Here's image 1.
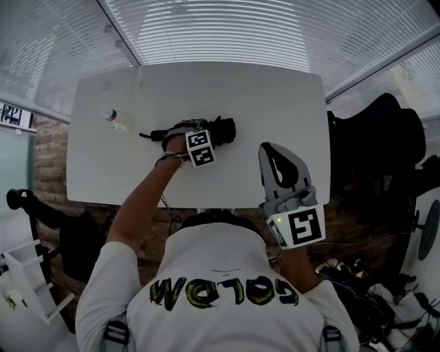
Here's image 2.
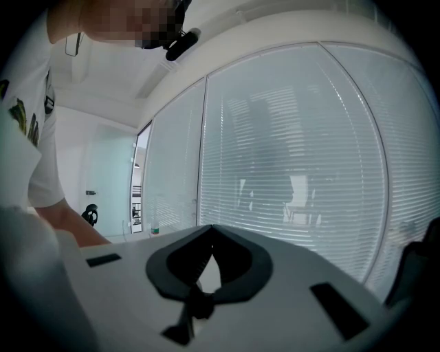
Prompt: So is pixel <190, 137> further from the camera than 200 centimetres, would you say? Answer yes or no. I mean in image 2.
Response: No

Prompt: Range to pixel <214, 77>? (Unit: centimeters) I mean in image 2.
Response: 80.0

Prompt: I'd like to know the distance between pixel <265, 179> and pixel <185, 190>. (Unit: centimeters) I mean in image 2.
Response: 59.5

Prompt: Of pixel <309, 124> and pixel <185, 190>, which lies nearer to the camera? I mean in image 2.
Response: pixel <309, 124>

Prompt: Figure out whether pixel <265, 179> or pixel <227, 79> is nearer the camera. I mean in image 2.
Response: pixel <265, 179>

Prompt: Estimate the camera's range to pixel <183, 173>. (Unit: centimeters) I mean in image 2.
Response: 83.6

